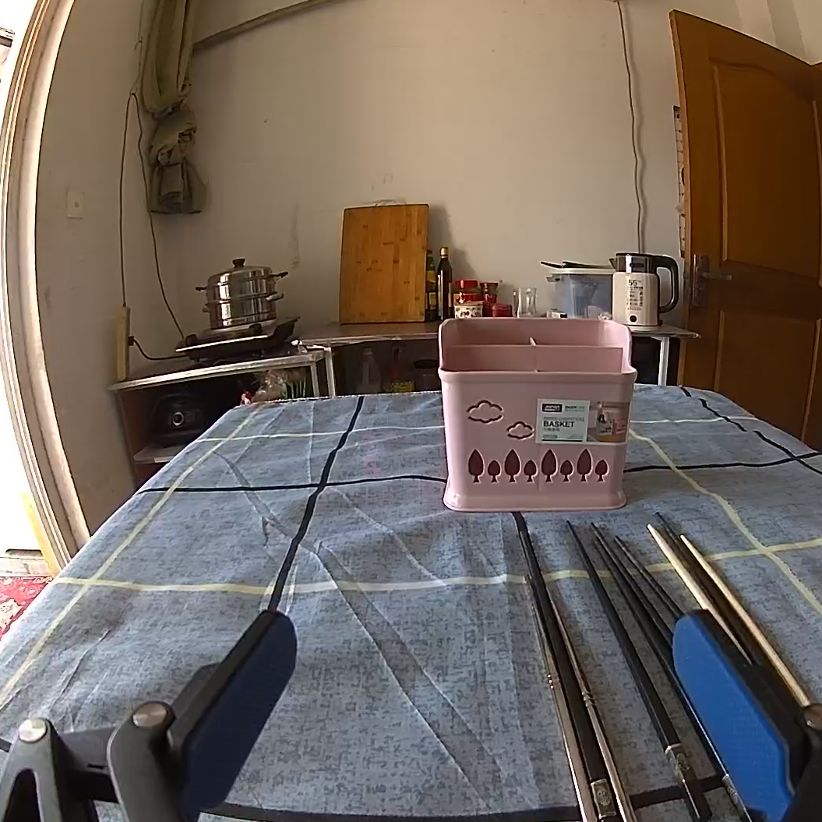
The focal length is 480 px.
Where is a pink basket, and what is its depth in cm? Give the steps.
Pixel: (534, 395)
Opposite edges: (444, 414), (629, 414)
Apparent size = 629 - 444 = 185 px
Actual size ≈ 13.8 cm
Distance = focal length * actual size / apparent size = 480 * 13.8 / 185 = 35.8 cm
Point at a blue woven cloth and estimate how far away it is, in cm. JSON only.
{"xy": [403, 799], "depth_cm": 15.3}
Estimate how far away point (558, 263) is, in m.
1.647
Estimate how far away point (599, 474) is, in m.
0.370
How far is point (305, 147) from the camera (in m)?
1.371
